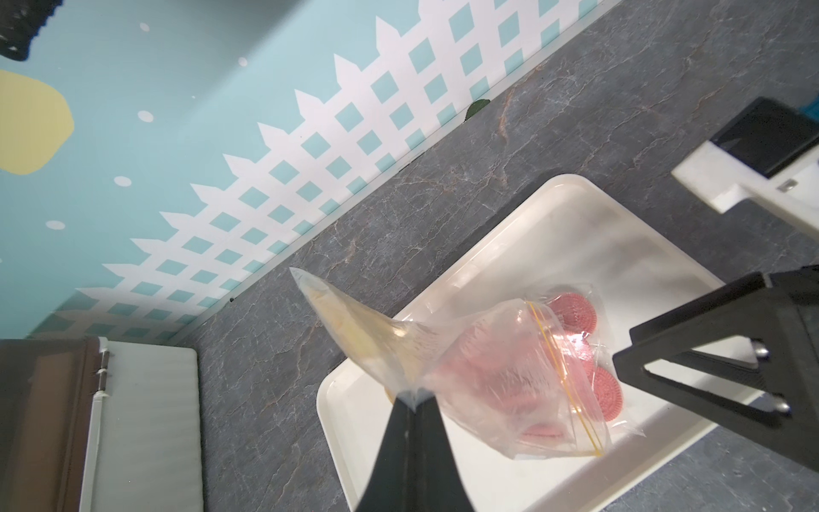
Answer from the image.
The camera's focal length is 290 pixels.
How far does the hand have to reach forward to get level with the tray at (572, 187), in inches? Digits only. 9.7
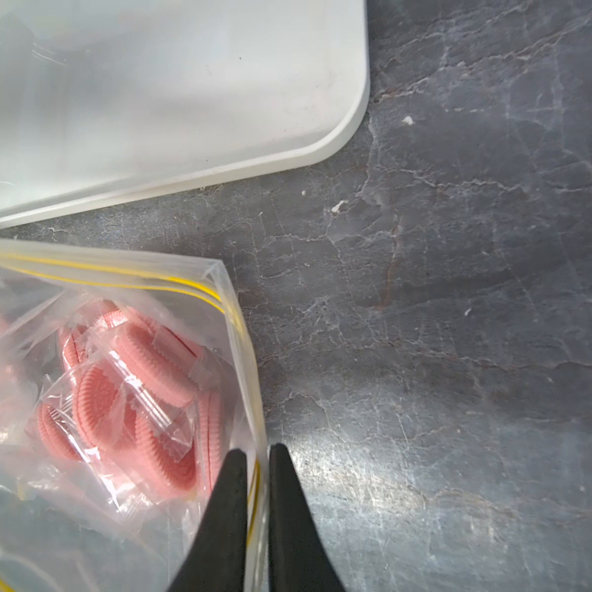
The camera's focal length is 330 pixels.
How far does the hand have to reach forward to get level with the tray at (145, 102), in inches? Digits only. 7.2
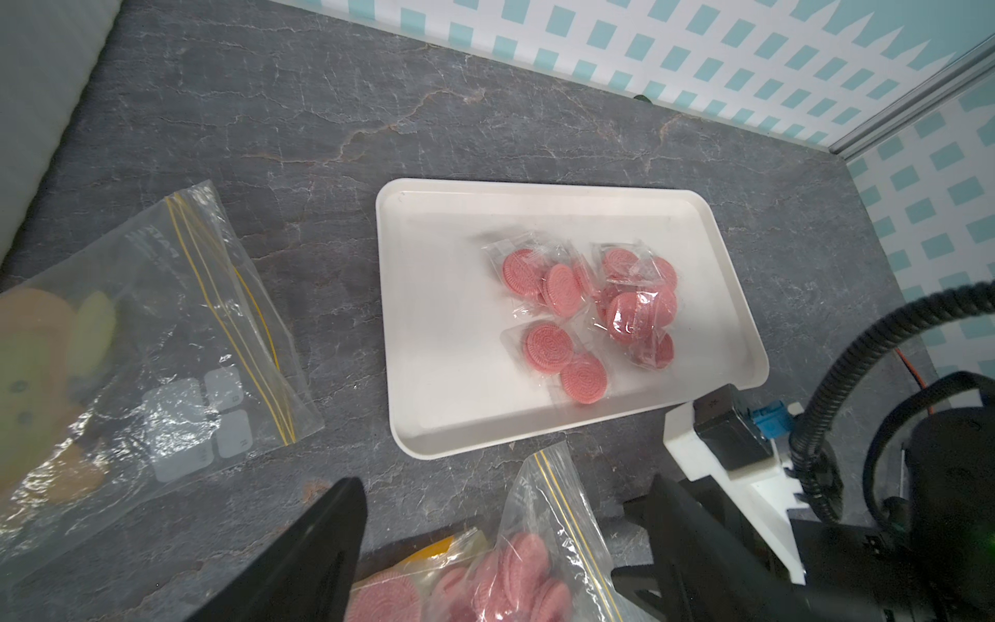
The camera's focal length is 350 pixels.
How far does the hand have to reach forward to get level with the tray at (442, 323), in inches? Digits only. 7.9
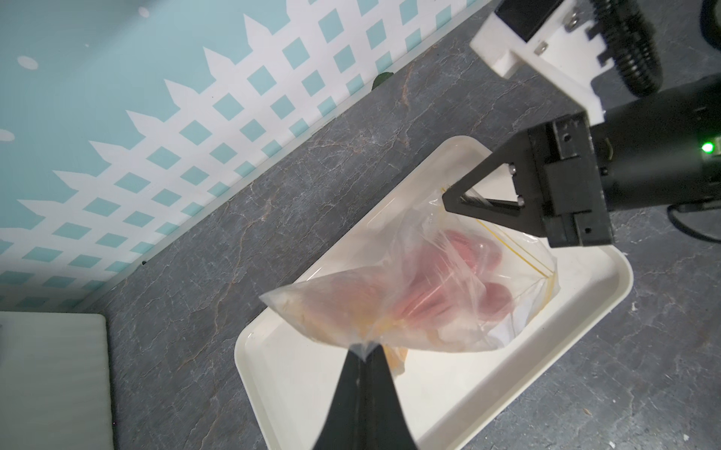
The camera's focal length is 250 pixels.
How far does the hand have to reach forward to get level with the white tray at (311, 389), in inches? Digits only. 4.6
